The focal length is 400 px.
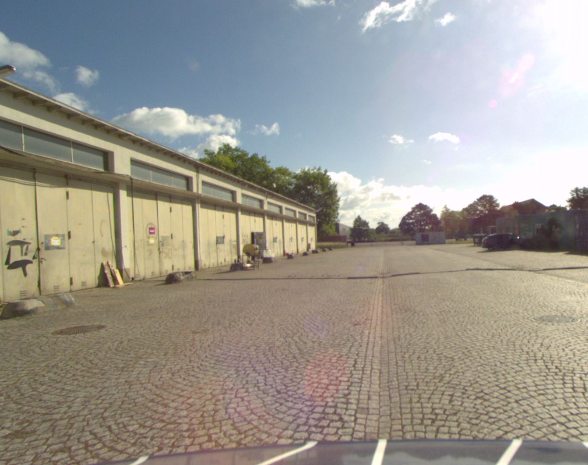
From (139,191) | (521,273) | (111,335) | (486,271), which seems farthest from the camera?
(139,191)

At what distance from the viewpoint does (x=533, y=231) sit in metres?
32.0

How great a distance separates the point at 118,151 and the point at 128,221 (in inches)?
104

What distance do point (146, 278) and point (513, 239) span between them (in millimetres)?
27132

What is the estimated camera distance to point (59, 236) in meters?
13.9

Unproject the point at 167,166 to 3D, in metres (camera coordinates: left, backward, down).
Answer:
(5.27, -19.61, -2.90)

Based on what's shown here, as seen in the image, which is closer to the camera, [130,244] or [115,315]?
[115,315]

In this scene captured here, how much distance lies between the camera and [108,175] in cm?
1615

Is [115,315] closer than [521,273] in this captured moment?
Yes

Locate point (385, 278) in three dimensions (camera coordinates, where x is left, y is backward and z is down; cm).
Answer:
(-397, -1623, 195)

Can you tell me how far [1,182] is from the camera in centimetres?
1228

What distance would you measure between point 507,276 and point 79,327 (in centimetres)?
1264

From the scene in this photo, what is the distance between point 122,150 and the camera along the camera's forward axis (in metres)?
16.7

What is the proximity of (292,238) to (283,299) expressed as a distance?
103 ft

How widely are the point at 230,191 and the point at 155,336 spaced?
20.0m

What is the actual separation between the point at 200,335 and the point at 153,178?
1302cm

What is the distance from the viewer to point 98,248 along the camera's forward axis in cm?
1543

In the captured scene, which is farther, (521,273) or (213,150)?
(213,150)

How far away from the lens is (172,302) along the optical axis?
1172 centimetres

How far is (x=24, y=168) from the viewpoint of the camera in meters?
12.8

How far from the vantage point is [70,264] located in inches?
562

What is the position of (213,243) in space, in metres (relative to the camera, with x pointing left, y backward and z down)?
(4.16, -24.14, 0.66)

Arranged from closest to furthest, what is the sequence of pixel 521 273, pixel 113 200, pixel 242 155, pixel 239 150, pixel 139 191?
pixel 521 273 → pixel 113 200 → pixel 139 191 → pixel 242 155 → pixel 239 150
